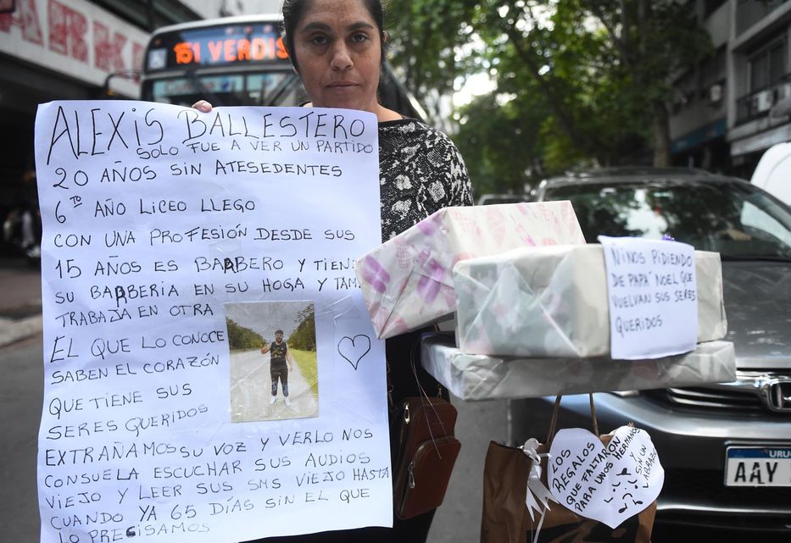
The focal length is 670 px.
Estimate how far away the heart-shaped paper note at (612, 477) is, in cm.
135.1
